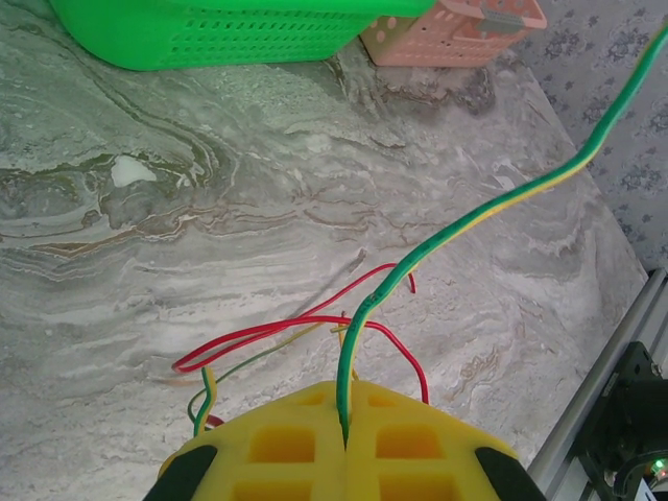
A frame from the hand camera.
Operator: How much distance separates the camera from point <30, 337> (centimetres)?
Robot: 16.9 cm
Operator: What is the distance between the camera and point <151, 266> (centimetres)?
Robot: 20.6 cm
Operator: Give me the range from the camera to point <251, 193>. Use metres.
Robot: 0.254 m
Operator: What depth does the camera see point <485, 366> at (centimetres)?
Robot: 31.7 cm
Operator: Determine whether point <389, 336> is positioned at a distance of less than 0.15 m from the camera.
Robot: nope
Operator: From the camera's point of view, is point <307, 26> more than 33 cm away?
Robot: nope
